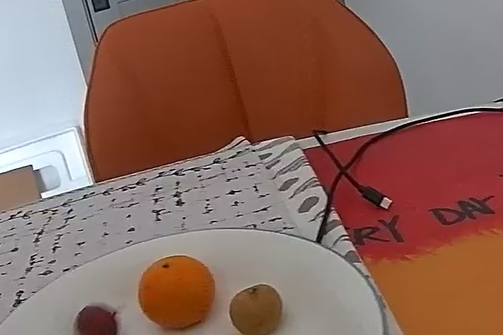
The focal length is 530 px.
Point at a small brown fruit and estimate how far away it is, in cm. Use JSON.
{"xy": [257, 306], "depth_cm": 26.5}
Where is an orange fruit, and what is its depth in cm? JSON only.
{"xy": [178, 287], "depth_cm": 28.1}
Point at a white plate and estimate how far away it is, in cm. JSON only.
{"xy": [332, 310], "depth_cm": 24.8}
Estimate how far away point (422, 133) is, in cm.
50.0
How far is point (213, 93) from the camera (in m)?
0.78
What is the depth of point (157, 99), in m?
0.74
